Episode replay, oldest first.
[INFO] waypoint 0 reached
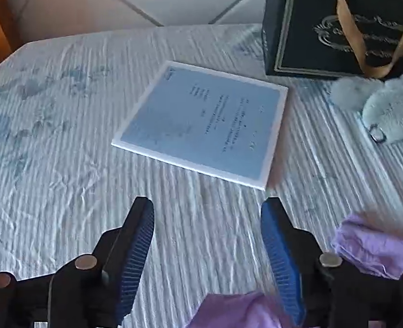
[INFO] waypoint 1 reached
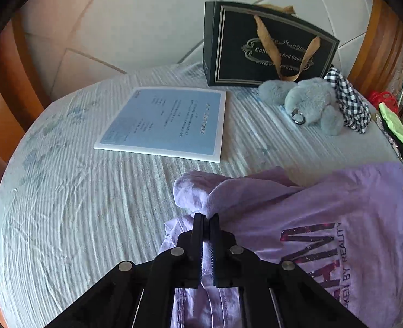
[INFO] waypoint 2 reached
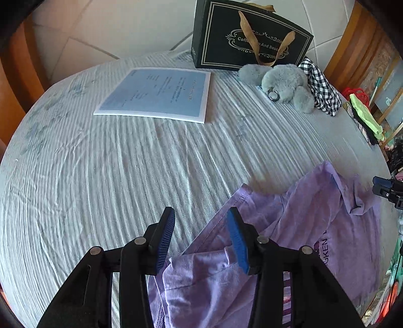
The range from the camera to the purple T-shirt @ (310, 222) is 149 mm.
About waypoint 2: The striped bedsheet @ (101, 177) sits 166 mm from the camera.
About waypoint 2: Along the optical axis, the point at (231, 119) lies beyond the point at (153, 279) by 109 mm.
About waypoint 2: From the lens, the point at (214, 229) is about 149 mm away.
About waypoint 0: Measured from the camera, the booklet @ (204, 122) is 372 mm away.
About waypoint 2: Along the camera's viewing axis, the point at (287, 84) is 232 mm out.
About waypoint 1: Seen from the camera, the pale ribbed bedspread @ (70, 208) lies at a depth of 168 mm.
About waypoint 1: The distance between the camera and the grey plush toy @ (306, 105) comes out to 227 mm.
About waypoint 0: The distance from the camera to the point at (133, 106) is 392 mm.
